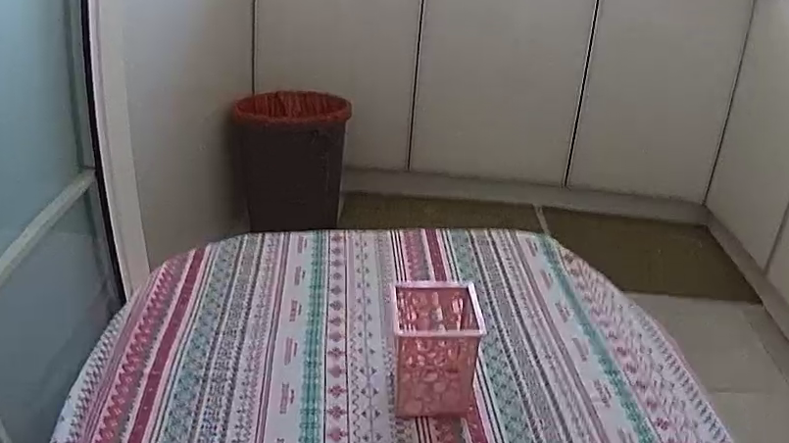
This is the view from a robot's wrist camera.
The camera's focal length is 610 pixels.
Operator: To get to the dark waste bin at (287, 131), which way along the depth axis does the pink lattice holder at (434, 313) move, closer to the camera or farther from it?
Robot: farther
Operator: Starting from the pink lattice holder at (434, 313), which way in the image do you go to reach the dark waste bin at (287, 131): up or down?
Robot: up
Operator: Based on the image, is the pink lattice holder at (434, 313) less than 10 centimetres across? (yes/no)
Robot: yes
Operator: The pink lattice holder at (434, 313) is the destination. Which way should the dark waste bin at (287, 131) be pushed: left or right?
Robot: right
